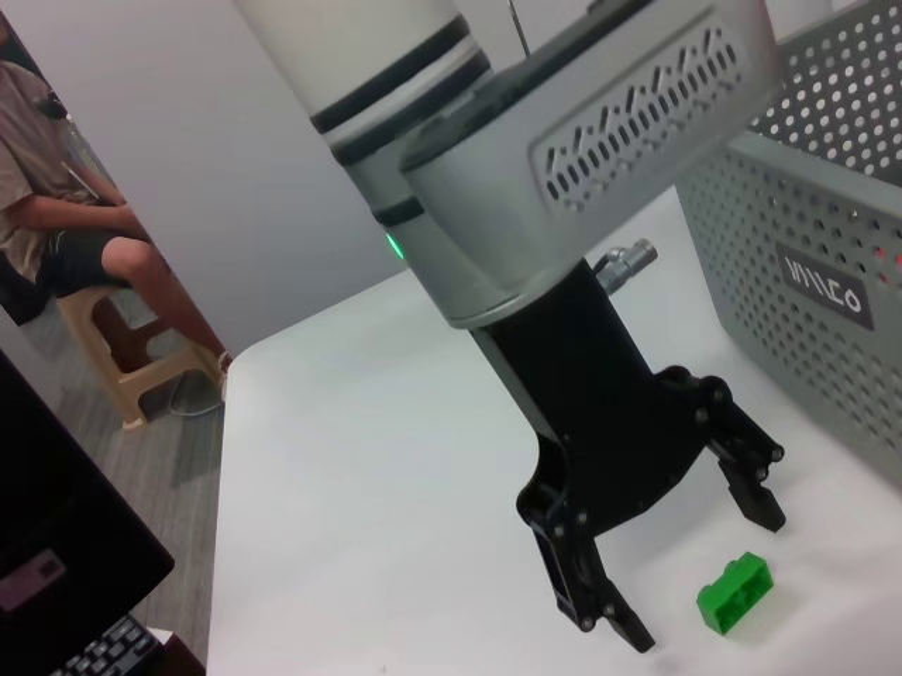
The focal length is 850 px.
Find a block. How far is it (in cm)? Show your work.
Location: (733, 593)
Endpoints: (704, 622), (765, 561)
Size in the image = √((765 - 704)² + (622 - 561)²) = 86 px
Actual size ≈ 3.4 cm
Depth = focal length × actual size / size in the image = 850 × 3.4 / 86 = 33.6 cm
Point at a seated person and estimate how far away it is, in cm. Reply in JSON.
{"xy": [71, 211], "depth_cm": 215.3}
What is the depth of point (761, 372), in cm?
45.7
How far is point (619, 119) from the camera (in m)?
0.230
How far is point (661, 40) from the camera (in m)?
0.227
